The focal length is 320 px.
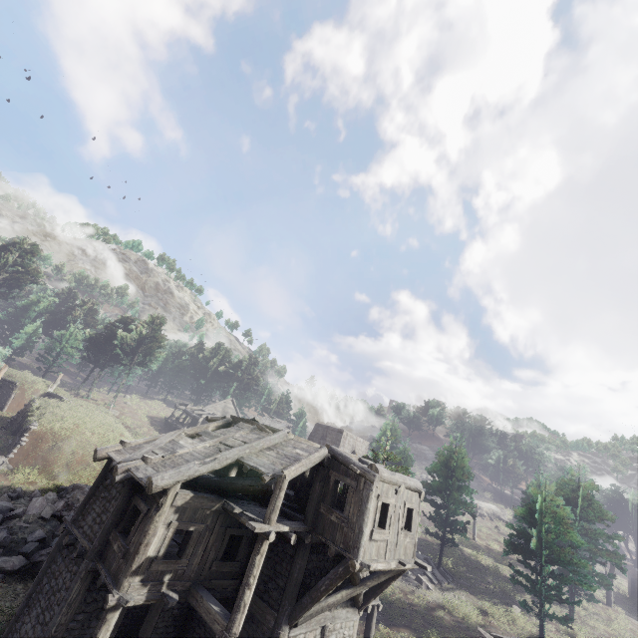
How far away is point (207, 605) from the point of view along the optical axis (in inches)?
408

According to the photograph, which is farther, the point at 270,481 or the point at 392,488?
the point at 392,488

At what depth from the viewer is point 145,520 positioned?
10.6 metres

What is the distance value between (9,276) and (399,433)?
62.7m

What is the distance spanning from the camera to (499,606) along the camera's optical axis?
2403 centimetres

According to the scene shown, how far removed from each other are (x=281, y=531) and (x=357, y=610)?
273 inches

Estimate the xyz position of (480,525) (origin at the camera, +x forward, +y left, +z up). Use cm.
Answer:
(4981, -2530, -3230)

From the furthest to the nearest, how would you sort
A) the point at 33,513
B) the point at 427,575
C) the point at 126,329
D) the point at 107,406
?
the point at 126,329, the point at 107,406, the point at 427,575, the point at 33,513

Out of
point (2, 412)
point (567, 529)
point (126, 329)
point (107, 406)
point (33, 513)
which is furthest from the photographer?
point (126, 329)

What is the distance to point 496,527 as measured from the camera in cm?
5225

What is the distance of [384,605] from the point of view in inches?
802

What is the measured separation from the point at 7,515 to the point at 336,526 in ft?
56.9

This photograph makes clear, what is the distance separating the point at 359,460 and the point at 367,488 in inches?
121

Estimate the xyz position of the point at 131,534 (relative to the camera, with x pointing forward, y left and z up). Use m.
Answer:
(10.61, 6.25, -7.18)

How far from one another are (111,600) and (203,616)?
2869 mm

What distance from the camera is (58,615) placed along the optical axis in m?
10.2

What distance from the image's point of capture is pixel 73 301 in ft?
223

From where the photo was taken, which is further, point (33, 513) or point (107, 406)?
point (107, 406)

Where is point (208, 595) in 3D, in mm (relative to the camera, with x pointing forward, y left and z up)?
(10828, 3739, -9390)

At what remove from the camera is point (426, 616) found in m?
20.2

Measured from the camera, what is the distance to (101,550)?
11.0 metres

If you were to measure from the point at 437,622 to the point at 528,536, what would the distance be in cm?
824
